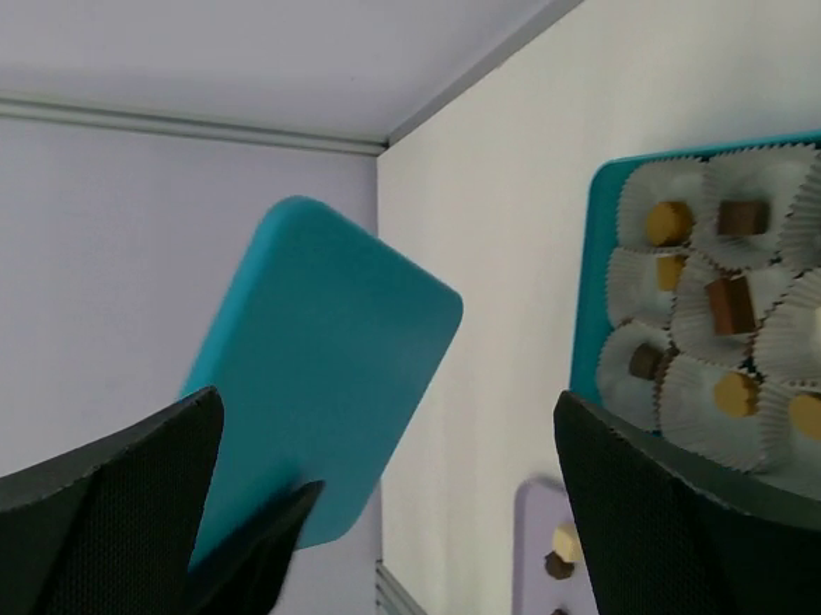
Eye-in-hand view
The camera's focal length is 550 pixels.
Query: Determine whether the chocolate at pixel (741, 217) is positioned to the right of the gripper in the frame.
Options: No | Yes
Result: Yes
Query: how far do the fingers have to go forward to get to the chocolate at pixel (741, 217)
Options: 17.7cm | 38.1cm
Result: 17.7cm
